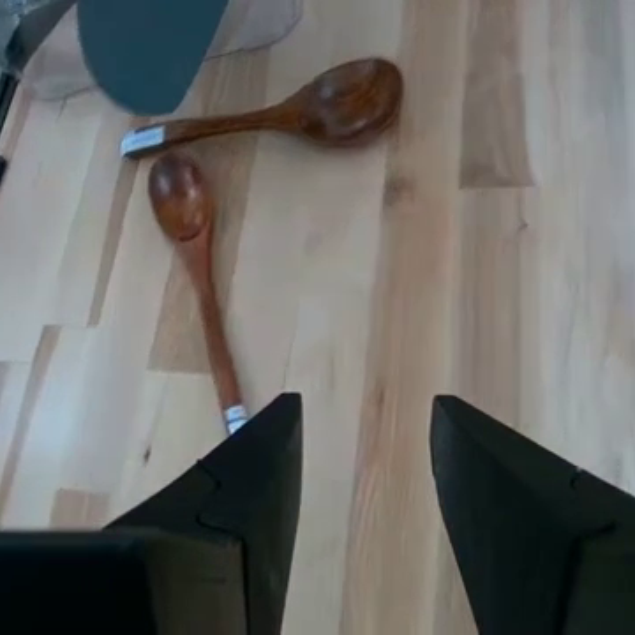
Please estimate how far the dark wooden spoon located at <343, 108> lies ahead of the gripper tips along its pointing axis. (Unit: centimeters)
=> Close to 27.1 centimetres.
How far forward until the jaws are level with the grey spatula blade located at <143, 36>? (Unit: centimeters)
=> Approx. 26.4 centimetres.
Is the gap between the fingertips and the spoon handle located at <156, 138> smaller than 50 centimetres? True or false?
=> True.
For the grey spatula blade located at <143, 36>, give the up-or-down offset from the gripper's boresight in the wrist image. (Unit: centimeters)
=> Just 9.3 centimetres up.
The grey spatula blade located at <143, 36>, left or right of the fingertips, and how much? (Unit: centimeters)
=> That's 10.8 centimetres left.
